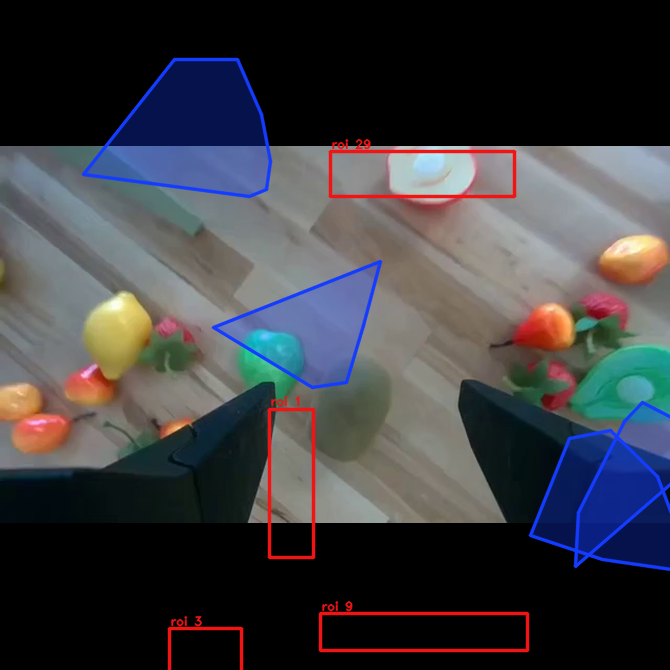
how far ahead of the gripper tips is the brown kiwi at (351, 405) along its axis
8.4 cm
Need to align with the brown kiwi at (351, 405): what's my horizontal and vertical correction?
0.4 cm left, 5.9 cm down
